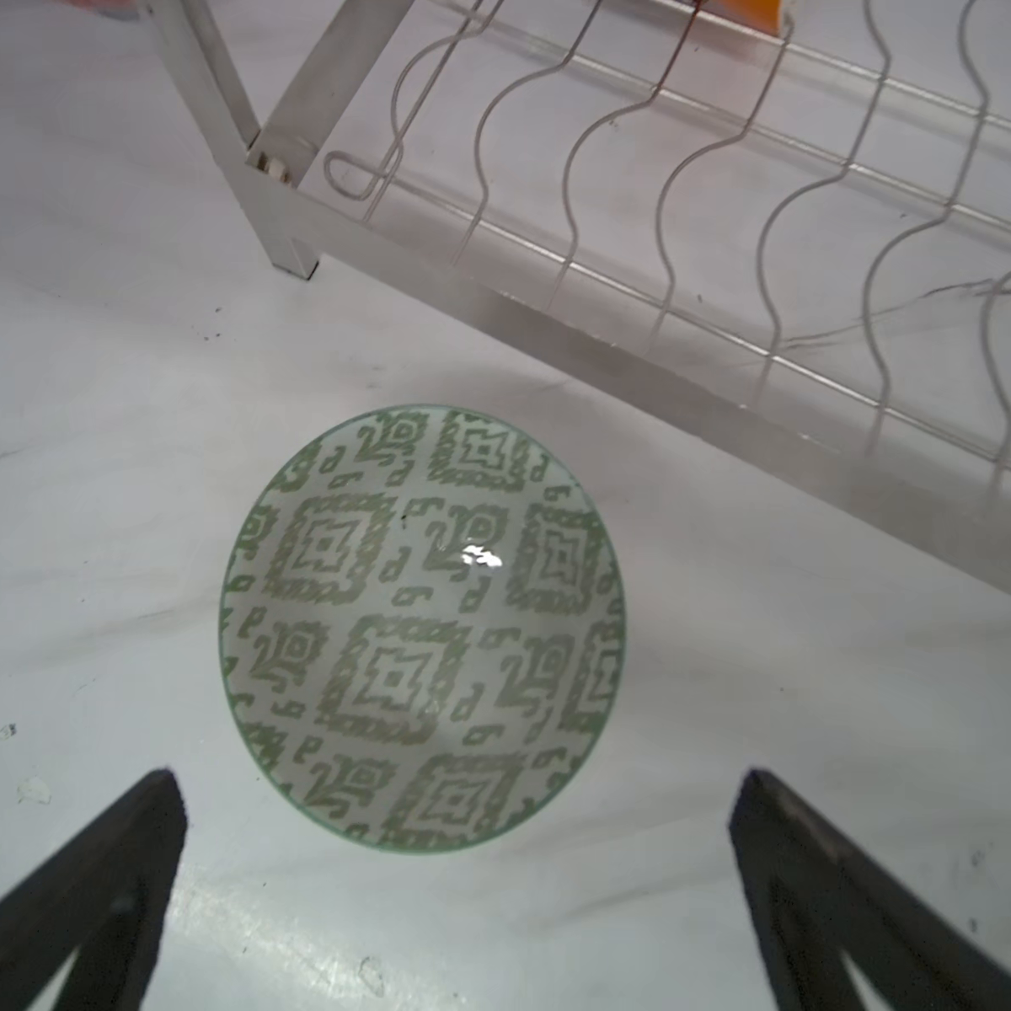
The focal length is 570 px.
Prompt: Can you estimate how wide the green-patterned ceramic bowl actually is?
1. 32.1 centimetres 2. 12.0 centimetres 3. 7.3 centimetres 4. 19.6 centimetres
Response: 2

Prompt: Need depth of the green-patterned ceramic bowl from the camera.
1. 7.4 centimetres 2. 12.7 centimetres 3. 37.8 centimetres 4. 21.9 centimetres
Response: 4

